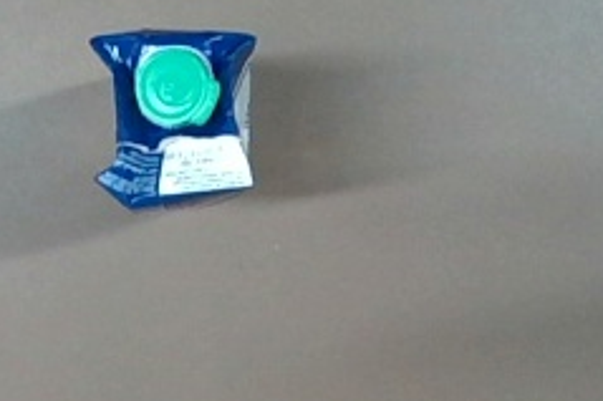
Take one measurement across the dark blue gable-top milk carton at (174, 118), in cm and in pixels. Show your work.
True size ≈ 6.9 cm
Endpoints: (174, 31), (174, 203)
Size in the image = 203 - 31 = 172 px
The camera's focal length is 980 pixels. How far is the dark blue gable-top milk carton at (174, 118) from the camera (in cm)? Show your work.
Distance = focal length · true size / size in the image = 980 · 6.9 / 172 = 39.3 cm
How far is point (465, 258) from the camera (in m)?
0.60
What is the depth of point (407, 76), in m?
0.58
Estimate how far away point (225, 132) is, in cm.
39.9
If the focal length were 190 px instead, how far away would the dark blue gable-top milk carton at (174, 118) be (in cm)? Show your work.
Distance = focal length · true size / size in the image = 190 · 6.9 / 172 = 7.6 cm
